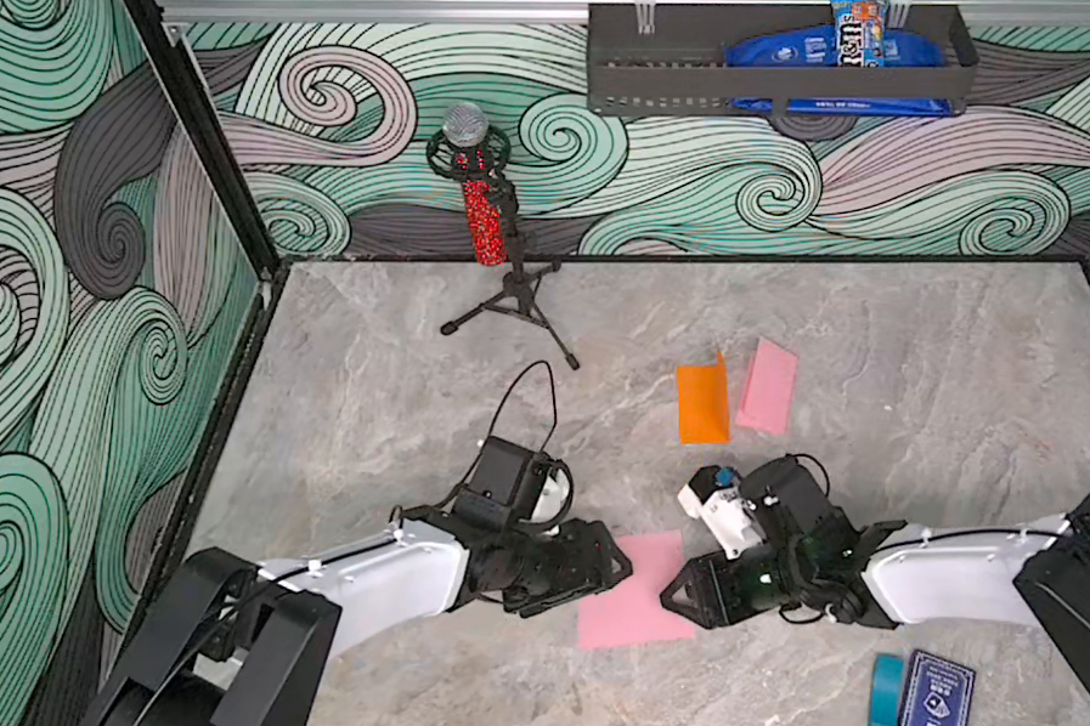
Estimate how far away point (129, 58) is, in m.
0.969
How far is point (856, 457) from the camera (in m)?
1.031
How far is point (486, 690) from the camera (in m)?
0.860
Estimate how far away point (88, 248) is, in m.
0.891
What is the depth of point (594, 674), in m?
0.869
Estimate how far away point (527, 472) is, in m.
0.761
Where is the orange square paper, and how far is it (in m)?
(702, 400), 1.077 m
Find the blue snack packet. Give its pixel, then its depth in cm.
(856, 34), 91.9 cm
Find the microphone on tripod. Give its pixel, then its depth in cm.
(469, 151), 100.9 cm
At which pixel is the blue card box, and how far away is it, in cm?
(941, 692), 84.0 cm
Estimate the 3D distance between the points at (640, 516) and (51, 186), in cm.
67.0
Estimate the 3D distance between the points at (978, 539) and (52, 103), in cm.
90.2
